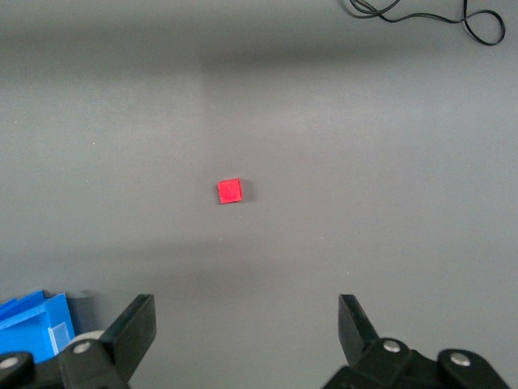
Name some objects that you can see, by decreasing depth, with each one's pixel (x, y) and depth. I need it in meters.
1. red cube: [230, 190]; 0.558 m
2. blue box: [36, 324]; 0.547 m

